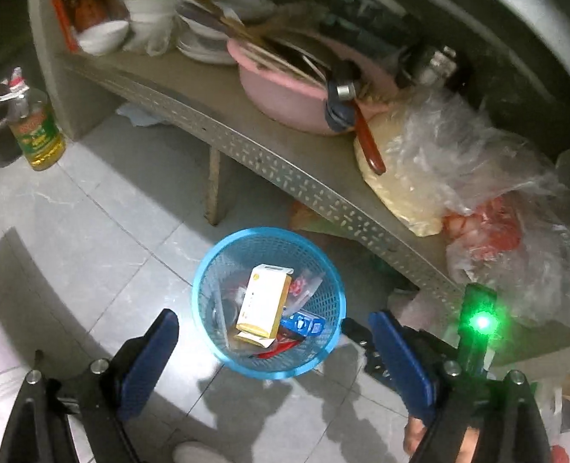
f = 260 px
**Question:** what's the real distance the spot at pixel [376, 430] to the spot at pixel [92, 143]
(in inches) Digits only.
**Answer:** 49.2

**Question:** What is the distance between the camera and the spot at pixel [376, 430] in inches? Digits only.
**Answer:** 20.3

**Question:** Need to know if the spot at pixel [105, 329] is further from the camera than the spot at pixel [247, 179].
**Answer:** Nope.

**Question:** Is the spot at pixel [183, 301] nearer to the camera than the spot at pixel [391, 185], or the other way round?
**Answer:** spot at pixel [391, 185]

**Question:** Need depth of the spot at pixel [230, 412] from the camera. (in inches) Digits only.
**Answer:** 18.4

